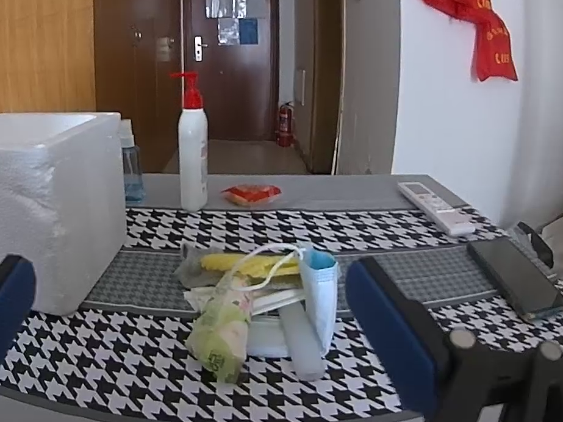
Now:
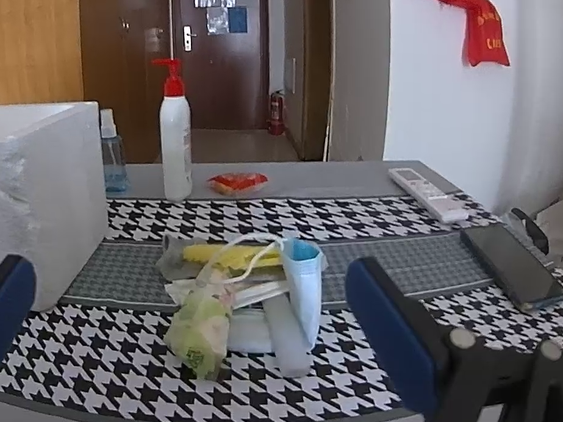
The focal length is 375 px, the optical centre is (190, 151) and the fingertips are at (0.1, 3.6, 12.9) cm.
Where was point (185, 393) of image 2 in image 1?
[206, 394]
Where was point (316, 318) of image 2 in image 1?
[331, 325]
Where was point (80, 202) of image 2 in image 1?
[100, 211]
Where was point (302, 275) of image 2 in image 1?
[319, 283]
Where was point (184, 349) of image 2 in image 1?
[206, 352]
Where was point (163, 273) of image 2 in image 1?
[181, 281]
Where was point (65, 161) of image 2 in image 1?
[88, 170]
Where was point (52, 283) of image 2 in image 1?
[73, 289]
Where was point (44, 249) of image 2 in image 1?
[67, 255]
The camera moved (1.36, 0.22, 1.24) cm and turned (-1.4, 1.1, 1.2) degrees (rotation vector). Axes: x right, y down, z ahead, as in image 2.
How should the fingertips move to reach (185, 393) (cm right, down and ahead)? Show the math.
Match in image 1: (206, 394)
Lens distortion: too large to triangulate
Estimated depth ~ 21.9 cm
Right of the camera ~ -0.3 cm
Down from the camera ~ 16.7 cm
Offset = (right, down, depth) - fingertips = (-0.3, 16.7, 21.9) - (0.1, 3.6, 12.9) = (-0.4, 13.1, 9.0) cm
Between the fingers? no
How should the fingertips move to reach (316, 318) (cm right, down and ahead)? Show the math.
Match in image 1: (331, 325)
Lens distortion: too large to triangulate
Estimated depth ~ 24.1 cm
Right of the camera ~ 9.2 cm
Down from the camera ~ 12.1 cm
Offset = (right, down, depth) - fingertips = (9.2, 12.1, 24.1) - (0.1, 3.6, 12.9) = (9.1, 8.5, 11.2) cm
Between the fingers? no
